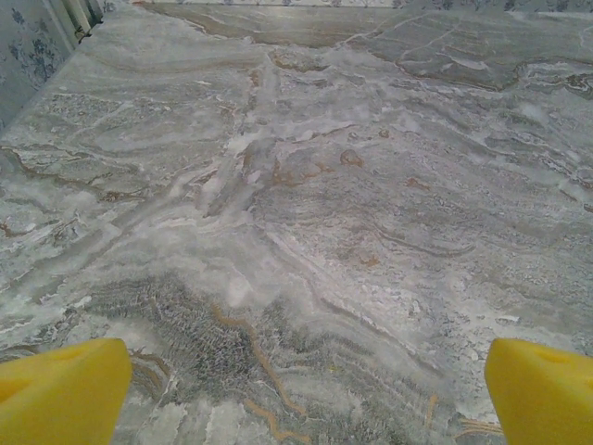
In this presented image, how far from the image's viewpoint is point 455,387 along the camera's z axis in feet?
0.472

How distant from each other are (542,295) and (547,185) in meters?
0.076

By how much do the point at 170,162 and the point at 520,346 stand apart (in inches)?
7.88

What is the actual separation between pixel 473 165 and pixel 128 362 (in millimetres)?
210

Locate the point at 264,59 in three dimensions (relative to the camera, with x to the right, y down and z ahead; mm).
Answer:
(-25, -133, 297)

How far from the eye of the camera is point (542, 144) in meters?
0.231

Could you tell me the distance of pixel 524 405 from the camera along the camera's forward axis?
7.8 cm

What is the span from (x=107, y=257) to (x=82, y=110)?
0.441ft

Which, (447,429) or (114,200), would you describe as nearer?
(447,429)

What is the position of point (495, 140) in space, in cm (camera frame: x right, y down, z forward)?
(13.0, -5.3, 23.3)

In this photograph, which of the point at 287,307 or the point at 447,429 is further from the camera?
the point at 287,307

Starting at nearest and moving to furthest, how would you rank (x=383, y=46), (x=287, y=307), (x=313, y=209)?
1. (x=287, y=307)
2. (x=313, y=209)
3. (x=383, y=46)

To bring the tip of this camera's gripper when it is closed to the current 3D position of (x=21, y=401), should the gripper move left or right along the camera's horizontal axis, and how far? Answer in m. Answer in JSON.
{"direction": "left", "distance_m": 0.049}

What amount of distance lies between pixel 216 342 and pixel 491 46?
0.323 meters

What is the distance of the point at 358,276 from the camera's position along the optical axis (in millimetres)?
174

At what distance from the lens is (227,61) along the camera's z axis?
0.295 metres

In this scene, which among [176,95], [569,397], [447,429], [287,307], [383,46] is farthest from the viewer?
[383,46]

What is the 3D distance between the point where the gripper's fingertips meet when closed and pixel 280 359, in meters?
0.063

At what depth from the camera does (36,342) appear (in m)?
0.155

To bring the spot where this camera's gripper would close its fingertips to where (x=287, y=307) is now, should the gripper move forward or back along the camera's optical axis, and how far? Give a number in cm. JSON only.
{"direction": "forward", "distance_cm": 7.2}

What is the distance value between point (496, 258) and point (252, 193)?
13.2cm

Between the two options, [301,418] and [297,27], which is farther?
[297,27]

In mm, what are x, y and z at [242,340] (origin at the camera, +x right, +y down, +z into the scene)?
(-22, 51, 156)

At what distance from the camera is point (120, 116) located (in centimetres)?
25.1

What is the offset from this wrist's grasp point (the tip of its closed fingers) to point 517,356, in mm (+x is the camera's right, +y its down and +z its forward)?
(48, -5, -13)

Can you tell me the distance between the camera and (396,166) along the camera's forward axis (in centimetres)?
22.0

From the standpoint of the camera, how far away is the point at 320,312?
0.163 m
